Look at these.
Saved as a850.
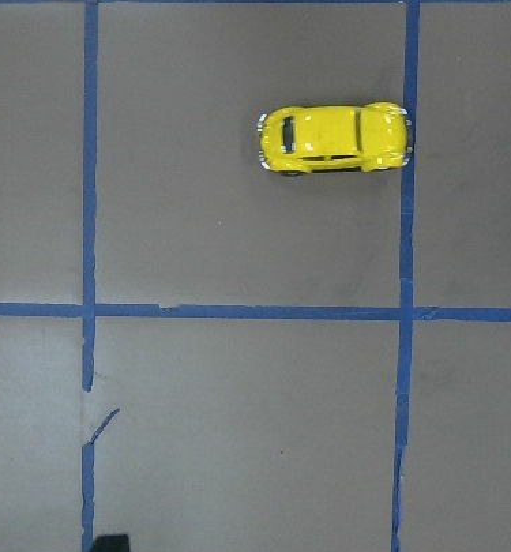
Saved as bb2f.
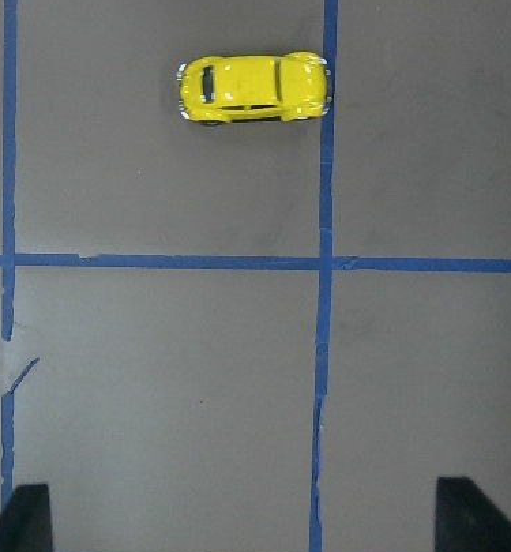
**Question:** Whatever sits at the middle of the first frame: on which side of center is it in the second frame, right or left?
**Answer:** left

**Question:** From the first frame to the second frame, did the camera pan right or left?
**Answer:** right

